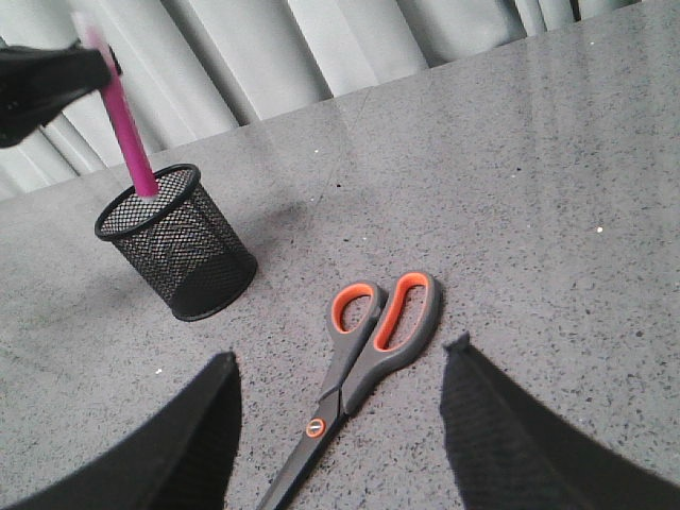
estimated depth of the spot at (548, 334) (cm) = 27.3
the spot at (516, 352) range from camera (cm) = 27.3
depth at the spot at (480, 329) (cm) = 29.4
